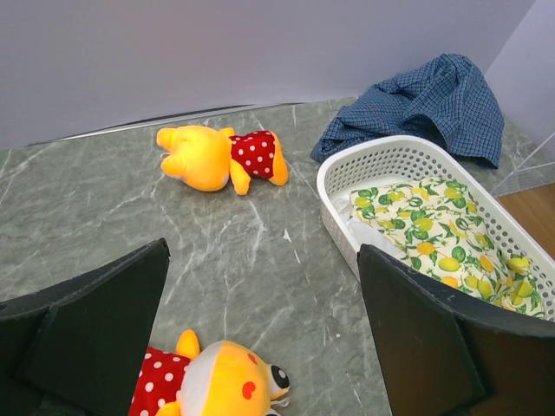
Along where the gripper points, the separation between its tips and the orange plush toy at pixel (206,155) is 29 centimeters.
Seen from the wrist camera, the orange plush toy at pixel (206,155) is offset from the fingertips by 10 centimeters left.
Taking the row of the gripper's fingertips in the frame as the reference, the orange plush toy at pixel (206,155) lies above it.
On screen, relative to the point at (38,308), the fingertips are higher.
